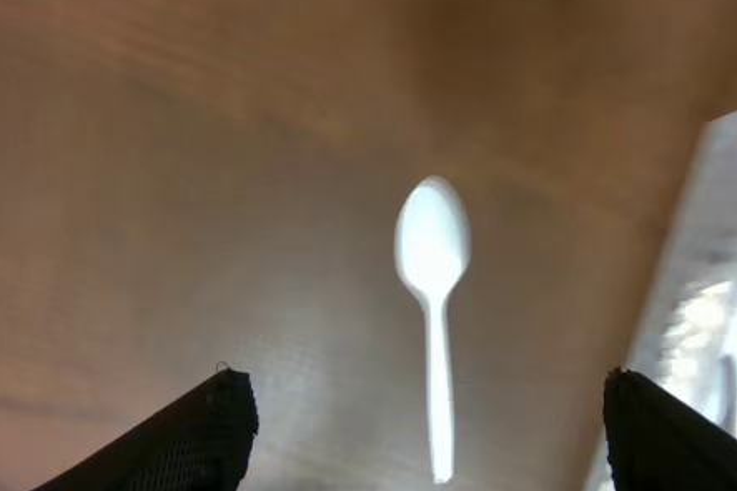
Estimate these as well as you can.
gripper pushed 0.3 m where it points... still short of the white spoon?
no
